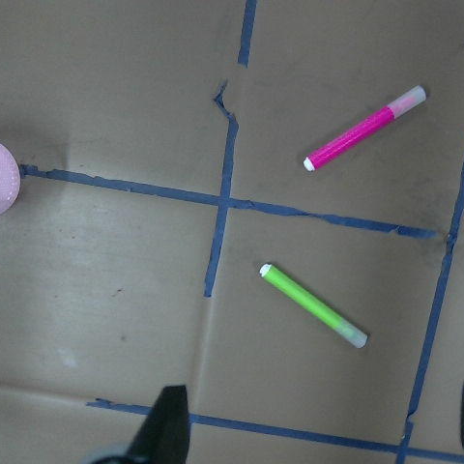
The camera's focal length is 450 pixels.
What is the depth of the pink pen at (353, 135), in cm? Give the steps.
Physical span ≈ 13.5 cm
Endpoints: (306, 166), (424, 91)
Apparent span = √((424 − 306)² + (166 − 91)²) = 140 px
Depth = focal length × physical span / apparent span = 450 × 13.5 / 140 = 43.4 cm
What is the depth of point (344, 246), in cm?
46.1
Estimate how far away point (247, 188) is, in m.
0.45
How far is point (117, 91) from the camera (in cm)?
43.8
